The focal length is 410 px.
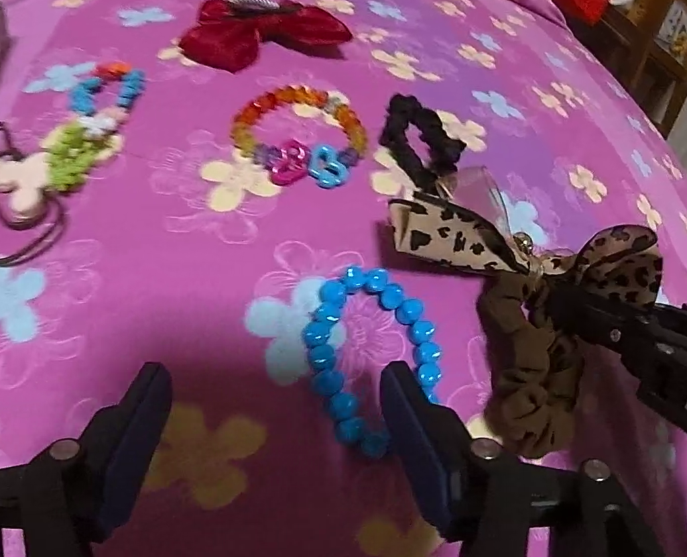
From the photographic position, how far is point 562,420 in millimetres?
136

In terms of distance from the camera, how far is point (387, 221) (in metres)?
0.185

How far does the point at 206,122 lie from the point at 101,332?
0.119 meters

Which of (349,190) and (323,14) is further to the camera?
(323,14)

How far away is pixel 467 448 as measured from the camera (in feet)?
0.263

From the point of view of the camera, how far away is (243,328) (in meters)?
0.141

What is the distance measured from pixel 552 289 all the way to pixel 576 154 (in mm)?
194

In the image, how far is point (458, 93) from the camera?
270 mm

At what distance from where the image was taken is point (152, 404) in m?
0.092

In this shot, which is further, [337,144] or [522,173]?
[522,173]

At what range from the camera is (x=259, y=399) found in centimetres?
13.1

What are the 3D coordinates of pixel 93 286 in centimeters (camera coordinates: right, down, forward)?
(-9.2, 0.4, 13.1)

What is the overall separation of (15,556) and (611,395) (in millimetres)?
265

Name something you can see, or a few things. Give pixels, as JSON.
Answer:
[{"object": "blue bead bracelet", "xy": [370, 350]}]

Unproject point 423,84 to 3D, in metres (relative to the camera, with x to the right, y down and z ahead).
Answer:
(0.060, -0.135, 0.261)

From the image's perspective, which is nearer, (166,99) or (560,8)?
(166,99)

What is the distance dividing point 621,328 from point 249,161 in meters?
0.177

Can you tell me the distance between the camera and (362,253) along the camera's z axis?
0.172 m
